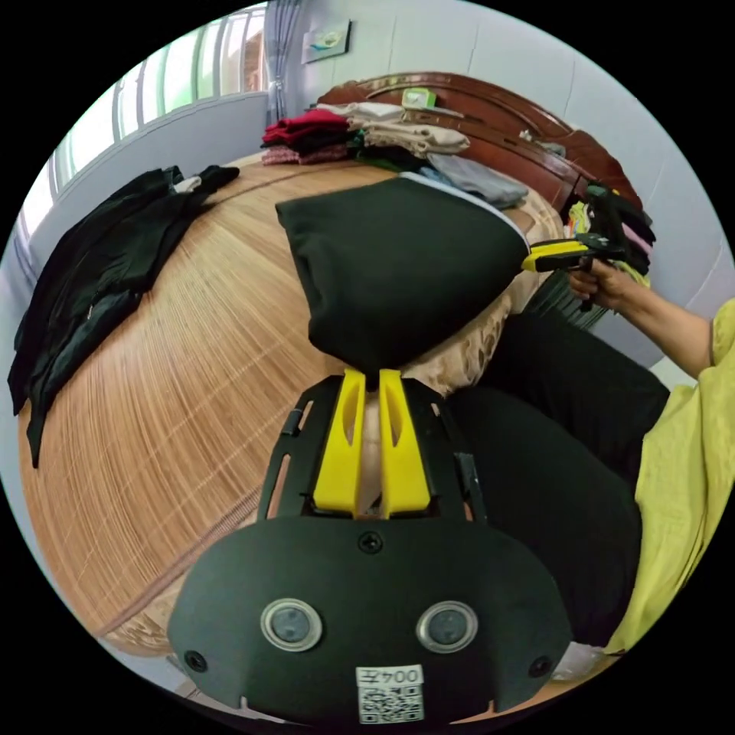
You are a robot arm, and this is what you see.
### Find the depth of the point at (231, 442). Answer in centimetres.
Approx. 19.5 centimetres

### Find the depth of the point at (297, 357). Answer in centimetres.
Approx. 25.0 centimetres

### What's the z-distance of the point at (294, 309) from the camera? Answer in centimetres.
Approx. 28.4 centimetres

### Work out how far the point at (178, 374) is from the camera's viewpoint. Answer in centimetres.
Approx. 22.3 centimetres

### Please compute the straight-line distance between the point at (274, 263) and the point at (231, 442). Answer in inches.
Approx. 11.8 inches

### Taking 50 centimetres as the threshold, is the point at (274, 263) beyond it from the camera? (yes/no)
No

